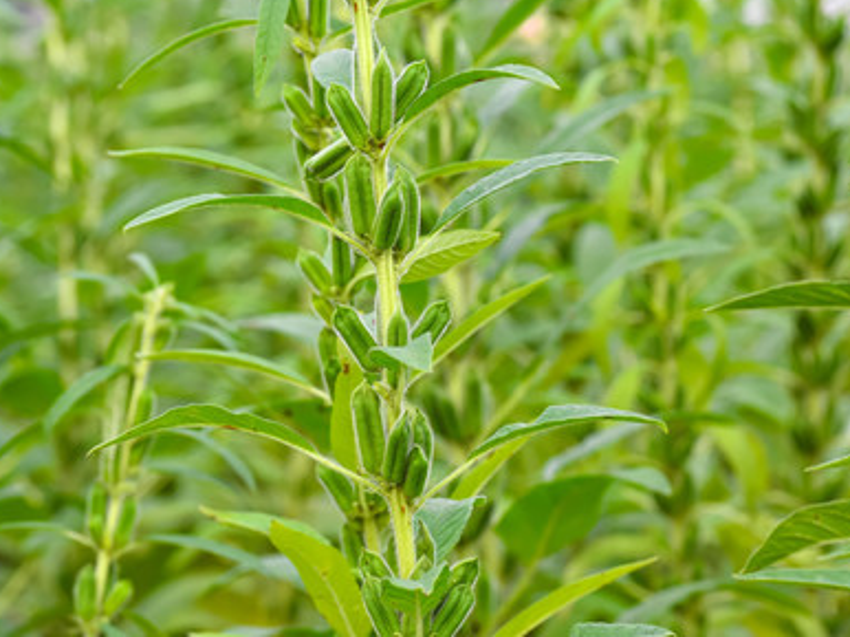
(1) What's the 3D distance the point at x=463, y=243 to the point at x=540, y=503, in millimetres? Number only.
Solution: 184
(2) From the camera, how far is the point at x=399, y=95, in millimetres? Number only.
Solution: 537
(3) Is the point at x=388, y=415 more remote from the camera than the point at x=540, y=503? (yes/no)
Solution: No
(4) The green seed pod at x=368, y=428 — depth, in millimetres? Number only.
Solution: 528
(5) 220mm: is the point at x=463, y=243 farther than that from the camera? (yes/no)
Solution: Yes
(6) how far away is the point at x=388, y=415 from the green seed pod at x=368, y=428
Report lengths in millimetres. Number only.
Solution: 13
